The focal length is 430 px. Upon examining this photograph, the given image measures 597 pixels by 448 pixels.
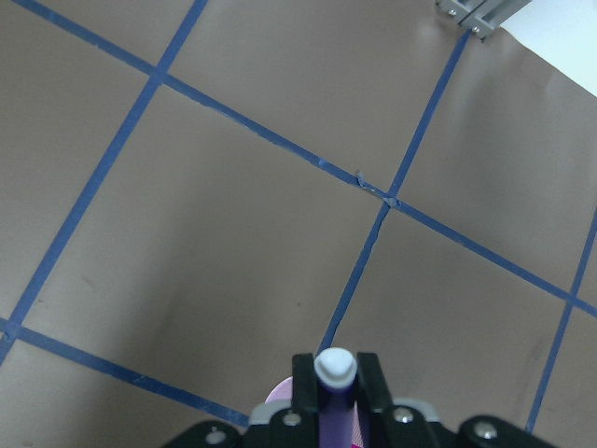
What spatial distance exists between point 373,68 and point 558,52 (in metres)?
0.257

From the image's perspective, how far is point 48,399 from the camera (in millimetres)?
339

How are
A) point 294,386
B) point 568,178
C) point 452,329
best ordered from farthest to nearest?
point 568,178, point 452,329, point 294,386

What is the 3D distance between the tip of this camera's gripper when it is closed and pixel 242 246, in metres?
0.240

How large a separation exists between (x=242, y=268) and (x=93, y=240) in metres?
0.125

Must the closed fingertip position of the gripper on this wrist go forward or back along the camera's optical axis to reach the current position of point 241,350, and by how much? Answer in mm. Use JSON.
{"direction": "forward", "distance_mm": 220}

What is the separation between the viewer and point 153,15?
38.5 centimetres

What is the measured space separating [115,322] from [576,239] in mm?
485

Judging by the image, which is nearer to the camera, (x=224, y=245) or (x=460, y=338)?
(x=224, y=245)

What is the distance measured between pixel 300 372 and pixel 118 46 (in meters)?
0.350

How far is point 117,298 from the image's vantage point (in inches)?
14.10

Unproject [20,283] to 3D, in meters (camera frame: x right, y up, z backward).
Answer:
(-0.222, -0.045, -0.341)

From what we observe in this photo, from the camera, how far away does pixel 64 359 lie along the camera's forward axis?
1.130 ft

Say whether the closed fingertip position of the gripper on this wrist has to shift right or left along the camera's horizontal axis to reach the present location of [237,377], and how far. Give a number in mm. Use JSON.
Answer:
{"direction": "left", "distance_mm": 68}

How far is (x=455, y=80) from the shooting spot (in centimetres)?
46.0

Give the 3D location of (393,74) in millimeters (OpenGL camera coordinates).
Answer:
(94, 155, -442)

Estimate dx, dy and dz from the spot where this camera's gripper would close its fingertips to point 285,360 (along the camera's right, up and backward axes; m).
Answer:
(-0.026, -0.064, -0.229)

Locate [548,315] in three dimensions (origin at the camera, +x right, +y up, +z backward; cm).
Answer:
(26.7, -9.7, -46.7)

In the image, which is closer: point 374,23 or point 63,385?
point 63,385

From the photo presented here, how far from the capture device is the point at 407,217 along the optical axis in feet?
1.421

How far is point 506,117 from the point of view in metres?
0.474

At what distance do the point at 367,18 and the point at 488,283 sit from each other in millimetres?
299

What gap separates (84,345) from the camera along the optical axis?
1.144ft

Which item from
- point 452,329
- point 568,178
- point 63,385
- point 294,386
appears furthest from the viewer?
point 568,178

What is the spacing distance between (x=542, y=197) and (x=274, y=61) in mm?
325

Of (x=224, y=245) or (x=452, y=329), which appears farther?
(x=452, y=329)

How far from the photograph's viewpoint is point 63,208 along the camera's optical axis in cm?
35.3
